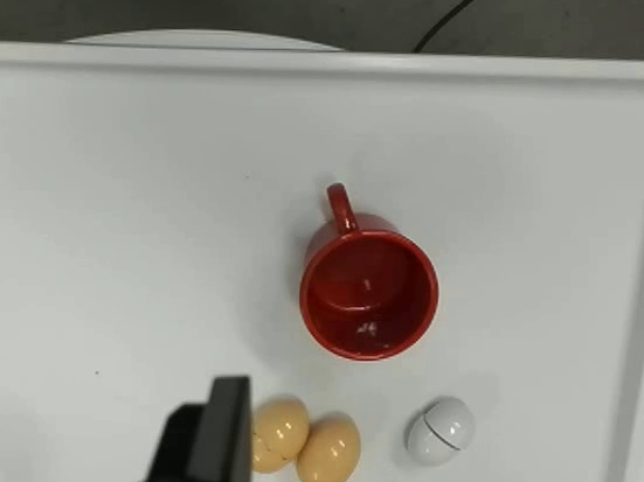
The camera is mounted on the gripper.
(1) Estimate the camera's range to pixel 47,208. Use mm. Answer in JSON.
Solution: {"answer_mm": 629}
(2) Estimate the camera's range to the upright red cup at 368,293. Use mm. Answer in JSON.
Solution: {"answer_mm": 634}
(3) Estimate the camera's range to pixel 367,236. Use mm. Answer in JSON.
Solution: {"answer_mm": 562}
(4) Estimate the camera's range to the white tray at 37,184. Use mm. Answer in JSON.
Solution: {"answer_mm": 625}
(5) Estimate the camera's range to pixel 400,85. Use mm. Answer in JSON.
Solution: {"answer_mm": 610}
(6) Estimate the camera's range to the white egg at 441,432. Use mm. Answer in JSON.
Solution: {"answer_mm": 637}
